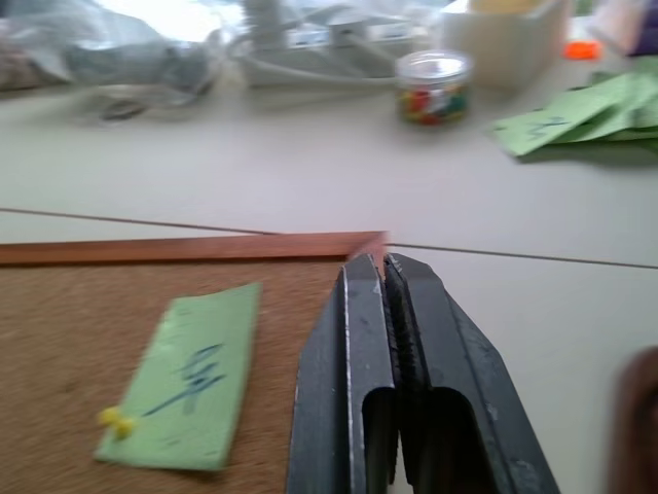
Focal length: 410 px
Relative to pixel x=117, y=269, pixel x=591, y=127 is further back by 40 mm.
Relative to pixel x=649, y=455, pixel x=474, y=122 is further back by 181 mm.
Relative to pixel x=251, y=373, pixel x=180, y=84 is further back by 239 mm.
Between pixel x=474, y=122 and pixel x=649, y=455, the distance is 245 mm.
The image puts pixel x=417, y=304 at a depth of 70 mm.
